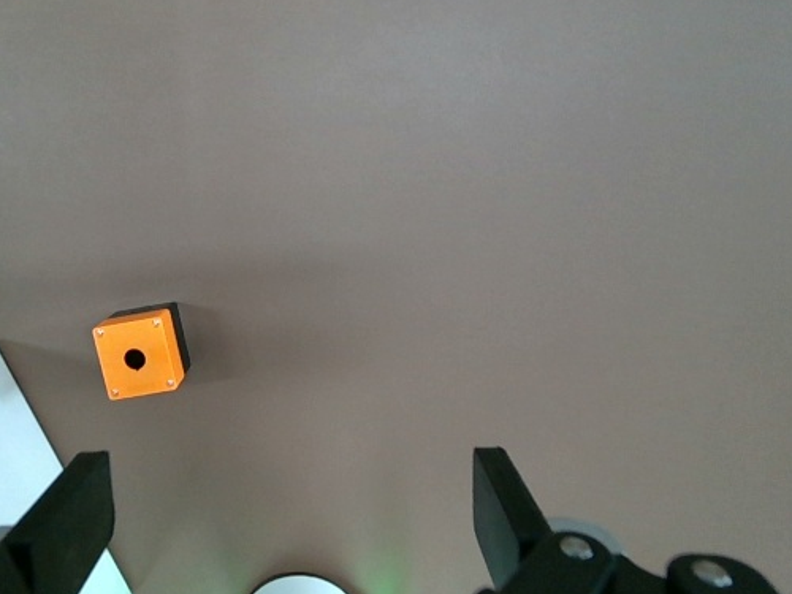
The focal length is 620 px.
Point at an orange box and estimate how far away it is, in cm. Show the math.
Pixel: (141, 342)
Edge pixels: (100, 361), (184, 342)
Size in the image = sqrt((184 - 100)^2 + (361 - 342)^2) = 86 px
True size: about 8.4 cm
Depth = focal length * true size / size in the image = 620 * 8.4 / 86 = 60.6 cm
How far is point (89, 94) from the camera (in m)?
0.641
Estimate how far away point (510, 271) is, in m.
0.662
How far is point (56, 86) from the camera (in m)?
0.640
